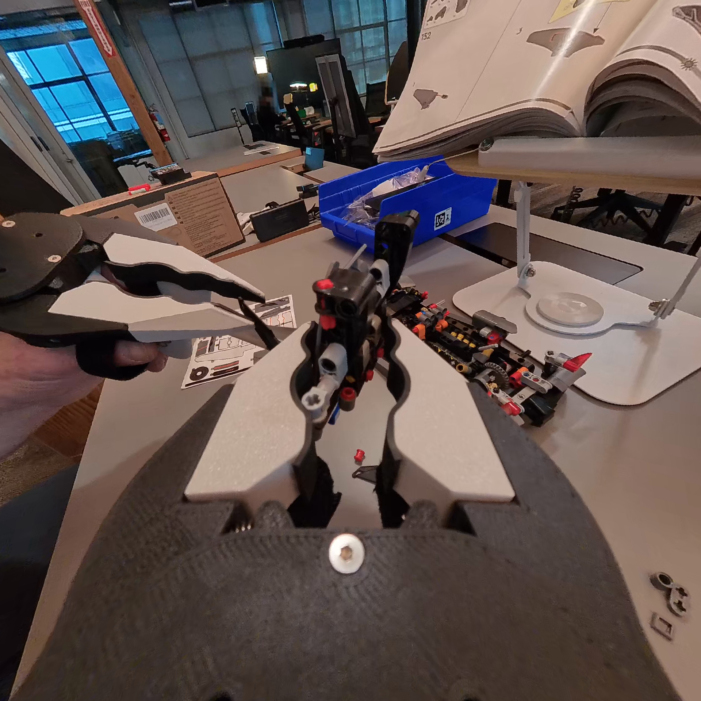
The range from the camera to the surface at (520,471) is 2.6 in.
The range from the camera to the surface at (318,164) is 51.1 in.
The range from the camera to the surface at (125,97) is 138.1 in.
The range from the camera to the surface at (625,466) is 8.4 in.
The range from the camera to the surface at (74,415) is 23.8 in.
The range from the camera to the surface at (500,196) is 83.1 in.
